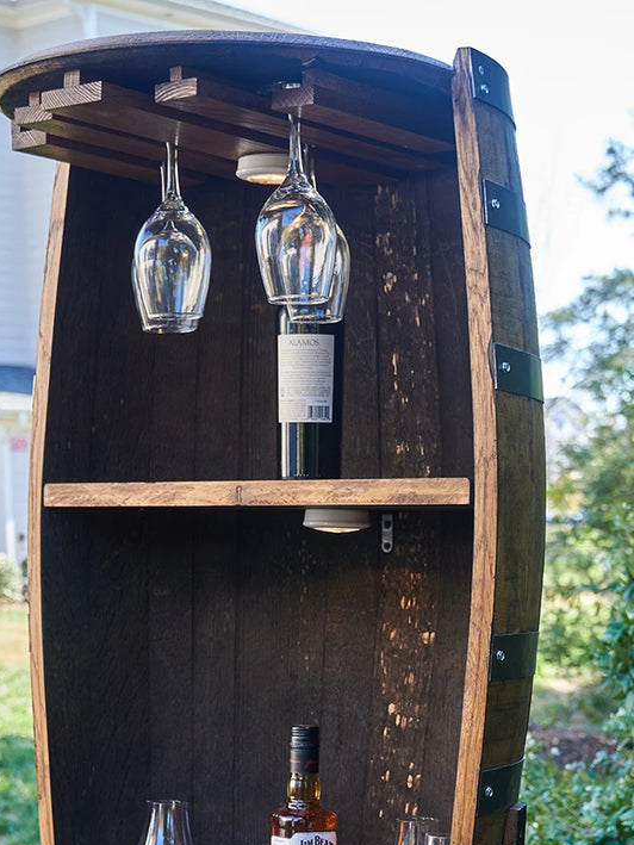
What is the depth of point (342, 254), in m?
1.865
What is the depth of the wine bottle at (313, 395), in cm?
194.0
